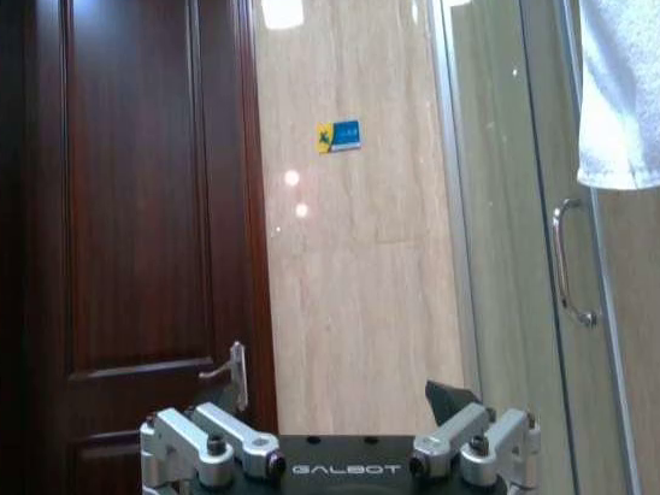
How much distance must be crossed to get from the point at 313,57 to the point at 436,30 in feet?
1.157

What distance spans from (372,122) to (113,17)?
860 millimetres

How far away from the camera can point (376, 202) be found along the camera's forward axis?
3.564ft

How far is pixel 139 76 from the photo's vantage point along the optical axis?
120.4cm

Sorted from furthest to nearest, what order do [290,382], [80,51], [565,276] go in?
[80,51], [290,382], [565,276]

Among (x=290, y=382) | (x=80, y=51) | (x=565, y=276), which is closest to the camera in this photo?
(x=565, y=276)

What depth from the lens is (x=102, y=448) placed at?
107.0 centimetres

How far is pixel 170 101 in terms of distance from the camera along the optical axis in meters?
1.197

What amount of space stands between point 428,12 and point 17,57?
124.2 cm

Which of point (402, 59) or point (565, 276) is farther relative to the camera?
point (402, 59)

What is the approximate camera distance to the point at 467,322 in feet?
3.337

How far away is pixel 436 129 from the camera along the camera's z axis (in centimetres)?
112.1

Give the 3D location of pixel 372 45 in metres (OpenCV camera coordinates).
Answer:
(0.122, -0.436, 1.144)

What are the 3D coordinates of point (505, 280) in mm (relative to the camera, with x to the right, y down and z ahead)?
(383, 53, 874)

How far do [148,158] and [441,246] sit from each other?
2.886 feet

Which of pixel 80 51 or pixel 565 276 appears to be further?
pixel 80 51

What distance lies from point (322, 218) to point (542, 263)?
54.4cm

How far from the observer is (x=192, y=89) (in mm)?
1203

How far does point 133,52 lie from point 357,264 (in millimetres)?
860

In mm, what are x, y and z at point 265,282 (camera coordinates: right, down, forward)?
(-170, 67, 1029)

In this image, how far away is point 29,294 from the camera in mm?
1104

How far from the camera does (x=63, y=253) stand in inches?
44.42
